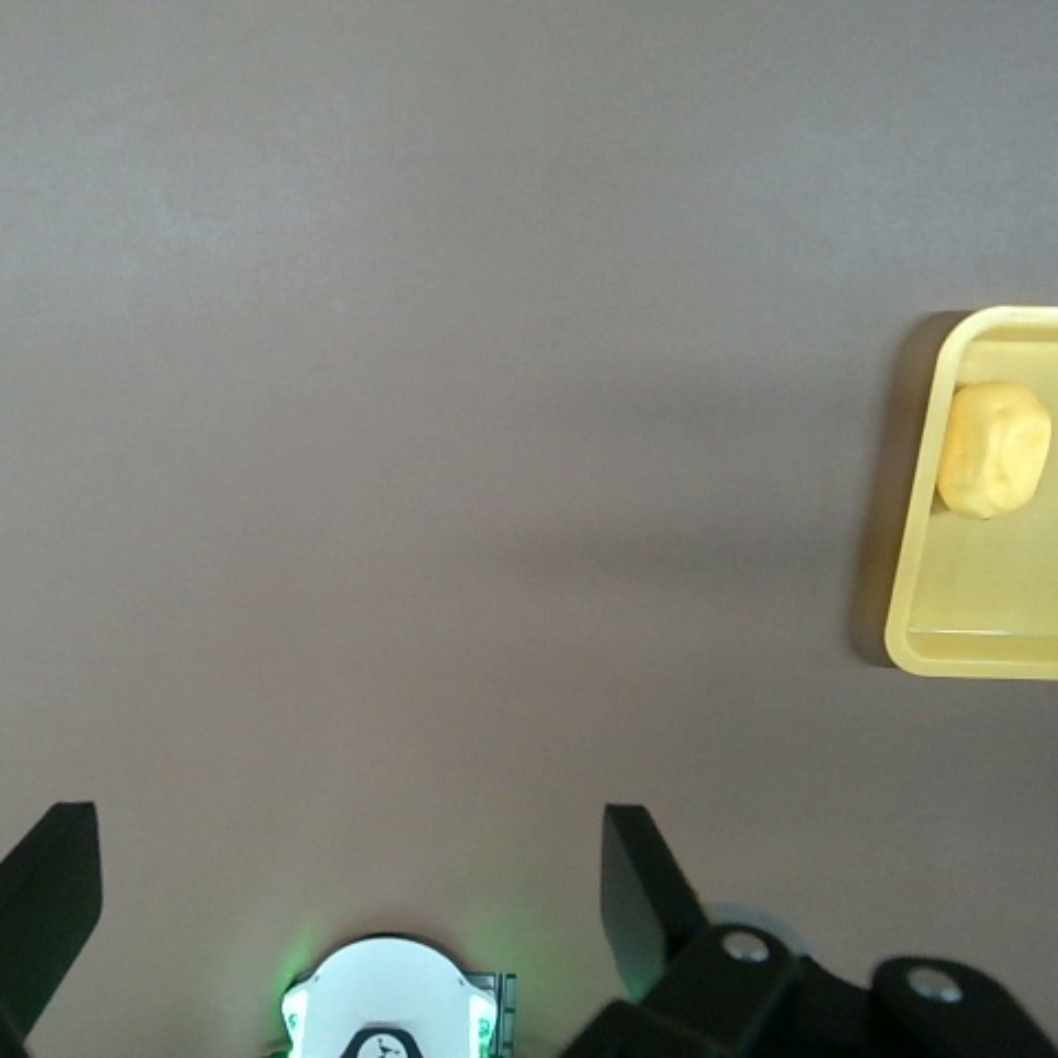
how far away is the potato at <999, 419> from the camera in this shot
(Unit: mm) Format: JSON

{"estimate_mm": 545}

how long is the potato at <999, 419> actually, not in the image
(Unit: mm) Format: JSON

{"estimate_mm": 88}

